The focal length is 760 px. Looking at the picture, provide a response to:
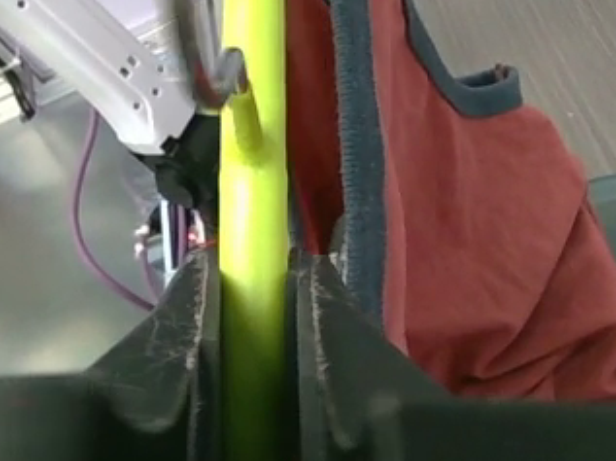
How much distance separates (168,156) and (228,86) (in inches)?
19.36

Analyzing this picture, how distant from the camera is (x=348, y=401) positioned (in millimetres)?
76

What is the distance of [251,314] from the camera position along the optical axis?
4.74 inches

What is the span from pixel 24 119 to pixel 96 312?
0.316 metres

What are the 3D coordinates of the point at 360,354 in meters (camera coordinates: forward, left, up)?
(0.092, -0.006, -0.015)

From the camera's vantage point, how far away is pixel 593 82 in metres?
0.638

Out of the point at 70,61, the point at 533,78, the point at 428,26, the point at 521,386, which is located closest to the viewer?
the point at 521,386

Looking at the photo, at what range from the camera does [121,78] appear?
0.544 m

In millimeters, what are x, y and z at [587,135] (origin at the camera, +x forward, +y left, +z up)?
(618, -226, 78)

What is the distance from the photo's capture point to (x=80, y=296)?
738 millimetres

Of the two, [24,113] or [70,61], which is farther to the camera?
[24,113]

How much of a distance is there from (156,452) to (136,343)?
45 millimetres

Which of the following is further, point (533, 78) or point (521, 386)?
point (533, 78)

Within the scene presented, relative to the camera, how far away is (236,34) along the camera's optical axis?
5.45 inches

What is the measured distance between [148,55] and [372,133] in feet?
1.453

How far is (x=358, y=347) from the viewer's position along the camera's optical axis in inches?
3.74

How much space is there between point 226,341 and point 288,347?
10 mm

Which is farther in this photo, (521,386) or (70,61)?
(70,61)

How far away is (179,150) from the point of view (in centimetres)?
58.2

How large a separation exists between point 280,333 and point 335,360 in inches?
1.25

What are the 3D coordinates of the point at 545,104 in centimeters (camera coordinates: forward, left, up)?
(65.0, -20.2, 10.8)

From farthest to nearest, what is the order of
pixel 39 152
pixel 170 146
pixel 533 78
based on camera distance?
1. pixel 39 152
2. pixel 533 78
3. pixel 170 146

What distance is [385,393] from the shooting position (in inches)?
3.18
